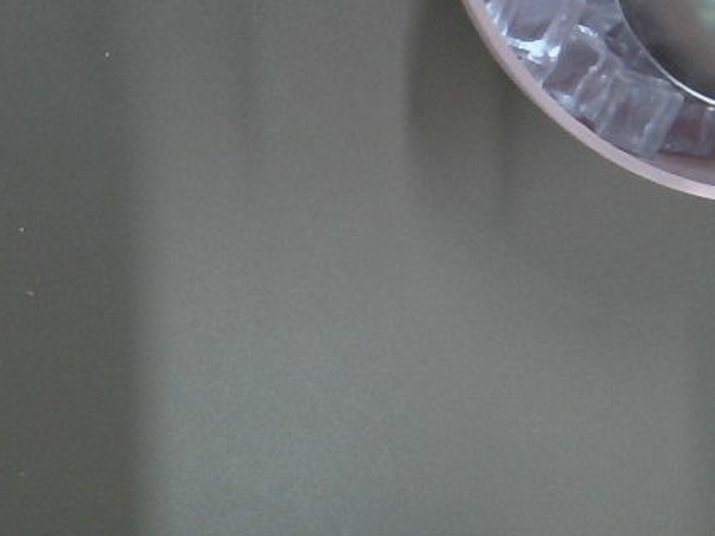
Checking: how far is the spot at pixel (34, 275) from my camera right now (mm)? 303mm
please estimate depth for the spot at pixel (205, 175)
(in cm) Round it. 30cm
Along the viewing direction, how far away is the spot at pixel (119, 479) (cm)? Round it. 32cm
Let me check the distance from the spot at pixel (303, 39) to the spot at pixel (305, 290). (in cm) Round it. 10cm
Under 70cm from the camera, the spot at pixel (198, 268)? Yes
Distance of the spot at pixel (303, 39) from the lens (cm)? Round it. 29cm
